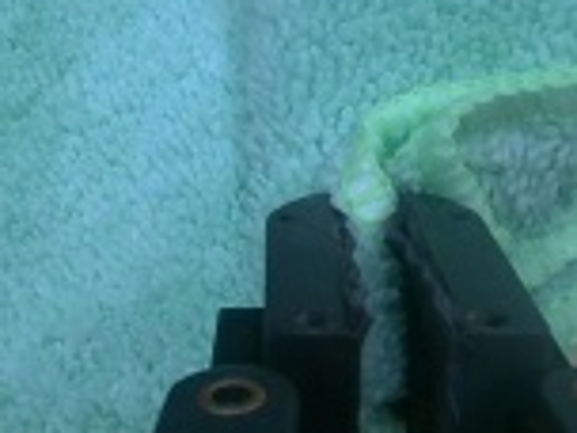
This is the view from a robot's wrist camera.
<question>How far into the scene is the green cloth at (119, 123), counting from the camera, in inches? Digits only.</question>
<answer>5.2</answer>
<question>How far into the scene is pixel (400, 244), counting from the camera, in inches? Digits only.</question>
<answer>3.6</answer>
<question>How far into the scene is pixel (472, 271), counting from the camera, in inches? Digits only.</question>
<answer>3.2</answer>
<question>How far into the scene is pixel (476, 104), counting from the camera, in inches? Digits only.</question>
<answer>3.7</answer>
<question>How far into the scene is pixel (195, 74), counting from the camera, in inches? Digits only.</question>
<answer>5.3</answer>
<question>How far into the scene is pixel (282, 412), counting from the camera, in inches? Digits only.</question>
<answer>2.7</answer>
